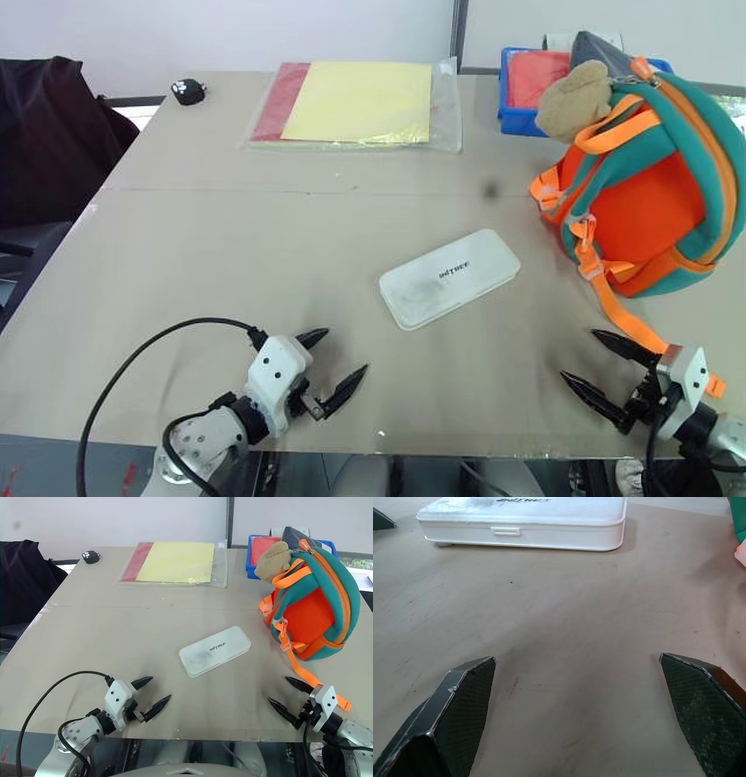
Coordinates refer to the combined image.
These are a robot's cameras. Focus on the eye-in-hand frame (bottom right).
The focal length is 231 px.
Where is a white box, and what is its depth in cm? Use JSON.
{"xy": [525, 521], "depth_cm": 17.7}
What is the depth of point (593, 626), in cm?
13.3
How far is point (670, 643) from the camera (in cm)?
11.5
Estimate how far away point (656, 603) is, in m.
0.136
